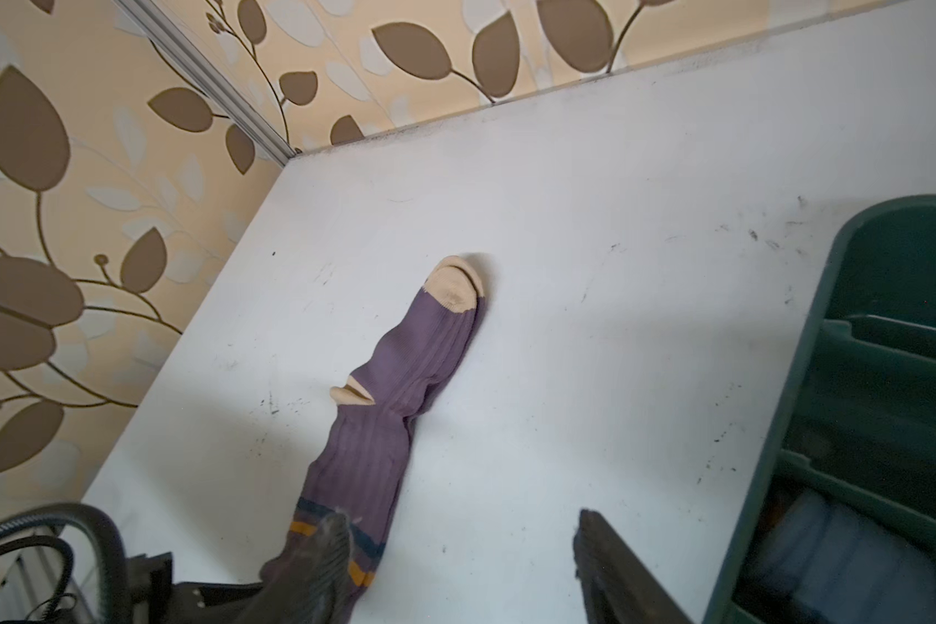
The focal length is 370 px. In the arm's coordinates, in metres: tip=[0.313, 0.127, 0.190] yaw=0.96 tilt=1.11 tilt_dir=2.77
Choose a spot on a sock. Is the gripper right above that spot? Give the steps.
Sock: pixel (406, 368)
Where the gripper would land: (585, 563)
Error right in the picture ~ -0.139 m
Error up in the picture ~ 0.154 m
Picture right, in the arm's axes = (cos(yaw), sin(yaw)) = (cos(0.96), sin(0.96)) = (0.574, 0.819)
Picture up, in the arm's axes = (-sin(yaw), cos(yaw)) = (-0.819, 0.574)
Move = error right * picture right + error up * picture up = -0.139 * (0.574, 0.819) + 0.154 * (-0.819, 0.574) = (-0.206, -0.025) m
Goal = tip + move = (0.313, 0.127) + (-0.206, -0.025) = (0.107, 0.102) m
Distance to move = sqrt((-0.206)**2 + (-0.025)**2) = 0.208 m
Lined up (within 0.02 m)? 0.208 >= 0.02, so no
